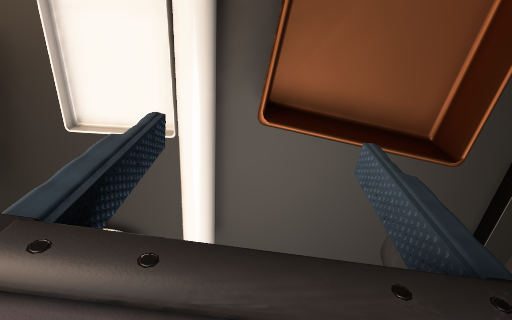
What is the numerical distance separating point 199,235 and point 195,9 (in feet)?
1.03

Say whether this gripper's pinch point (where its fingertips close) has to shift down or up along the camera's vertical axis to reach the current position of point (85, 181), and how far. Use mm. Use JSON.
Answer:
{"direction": "down", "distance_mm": 18}

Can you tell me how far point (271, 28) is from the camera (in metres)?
0.40

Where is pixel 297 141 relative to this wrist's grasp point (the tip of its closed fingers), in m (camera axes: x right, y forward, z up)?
(0.057, 0.257, 0.017)

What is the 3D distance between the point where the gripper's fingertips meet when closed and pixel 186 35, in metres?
0.22

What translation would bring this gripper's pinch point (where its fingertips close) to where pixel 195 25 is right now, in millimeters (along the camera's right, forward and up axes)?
(-74, 149, 143)

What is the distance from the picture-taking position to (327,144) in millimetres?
465

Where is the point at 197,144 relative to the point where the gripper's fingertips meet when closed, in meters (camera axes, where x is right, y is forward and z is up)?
(-0.083, 0.211, 0.011)

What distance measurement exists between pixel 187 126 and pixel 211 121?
0.03 m

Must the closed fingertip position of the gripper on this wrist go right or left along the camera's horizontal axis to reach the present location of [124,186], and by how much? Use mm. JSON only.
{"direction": "left", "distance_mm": 66}

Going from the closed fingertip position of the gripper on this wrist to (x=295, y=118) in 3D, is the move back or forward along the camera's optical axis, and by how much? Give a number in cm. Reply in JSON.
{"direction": "forward", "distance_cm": 19.5}

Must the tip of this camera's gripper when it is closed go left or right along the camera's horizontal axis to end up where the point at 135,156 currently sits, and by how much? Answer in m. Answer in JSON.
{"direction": "left", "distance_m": 0.064}

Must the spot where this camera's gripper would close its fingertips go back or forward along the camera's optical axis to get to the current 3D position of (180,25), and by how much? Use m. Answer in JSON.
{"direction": "forward", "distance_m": 0.152}

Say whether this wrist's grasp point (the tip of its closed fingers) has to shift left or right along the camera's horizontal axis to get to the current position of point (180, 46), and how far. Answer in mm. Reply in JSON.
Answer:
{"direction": "left", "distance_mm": 94}

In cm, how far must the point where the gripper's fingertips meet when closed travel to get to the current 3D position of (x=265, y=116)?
17.9

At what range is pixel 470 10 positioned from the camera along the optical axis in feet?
1.23

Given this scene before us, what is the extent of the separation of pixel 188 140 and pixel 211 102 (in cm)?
6.0

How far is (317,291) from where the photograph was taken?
69 millimetres

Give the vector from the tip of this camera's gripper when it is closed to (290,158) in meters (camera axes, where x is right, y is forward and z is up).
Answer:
(0.048, 0.269, -0.008)

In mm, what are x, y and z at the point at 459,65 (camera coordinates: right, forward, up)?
(262, 403, 121)
